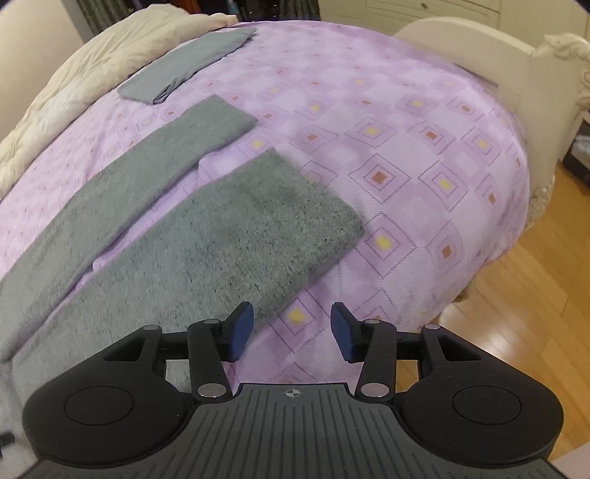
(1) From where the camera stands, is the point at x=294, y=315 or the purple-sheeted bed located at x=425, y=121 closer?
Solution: the point at x=294, y=315
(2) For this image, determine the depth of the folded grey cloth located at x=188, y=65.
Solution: around 46.3cm
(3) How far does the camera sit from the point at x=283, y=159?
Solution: around 24.8cm
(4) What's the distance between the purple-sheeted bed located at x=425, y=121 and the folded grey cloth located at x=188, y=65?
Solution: around 48.1cm
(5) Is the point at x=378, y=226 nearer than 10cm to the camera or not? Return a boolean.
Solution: false
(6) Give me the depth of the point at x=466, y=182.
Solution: around 20.6cm
